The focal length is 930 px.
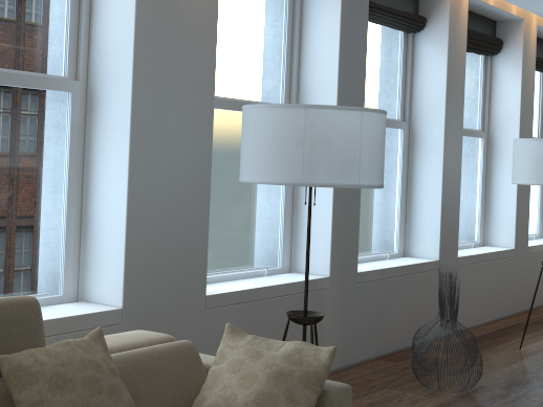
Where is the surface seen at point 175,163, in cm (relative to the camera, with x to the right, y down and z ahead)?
(-52, -22, 505)

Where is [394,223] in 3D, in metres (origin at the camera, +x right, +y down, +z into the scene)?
(1.05, 0.17, 8.04)

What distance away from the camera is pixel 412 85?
814cm

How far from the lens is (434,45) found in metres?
8.01

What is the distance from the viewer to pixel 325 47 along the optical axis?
6.50m

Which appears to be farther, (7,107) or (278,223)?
(278,223)

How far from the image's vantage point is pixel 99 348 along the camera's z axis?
3.38m

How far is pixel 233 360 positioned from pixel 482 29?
253 inches

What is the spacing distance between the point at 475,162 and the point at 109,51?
18.0 feet

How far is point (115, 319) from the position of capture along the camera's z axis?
4.74 m

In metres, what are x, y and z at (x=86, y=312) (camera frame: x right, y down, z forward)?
(-0.92, 0.54, 4.60)

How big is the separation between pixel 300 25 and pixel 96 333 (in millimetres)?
3727

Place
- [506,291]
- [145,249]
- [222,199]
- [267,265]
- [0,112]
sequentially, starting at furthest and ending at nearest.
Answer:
[506,291]
[267,265]
[222,199]
[145,249]
[0,112]

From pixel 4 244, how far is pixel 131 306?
29.0 inches

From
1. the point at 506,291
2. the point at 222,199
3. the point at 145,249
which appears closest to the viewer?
the point at 145,249

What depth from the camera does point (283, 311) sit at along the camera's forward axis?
19.8ft

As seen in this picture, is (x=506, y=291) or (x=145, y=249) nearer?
(x=145, y=249)

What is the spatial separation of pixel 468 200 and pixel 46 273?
5.55 metres

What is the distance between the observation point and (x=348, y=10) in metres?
6.51

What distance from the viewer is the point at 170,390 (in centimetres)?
371

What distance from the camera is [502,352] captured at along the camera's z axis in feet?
25.1

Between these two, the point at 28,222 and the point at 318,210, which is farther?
the point at 318,210

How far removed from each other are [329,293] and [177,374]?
284 cm
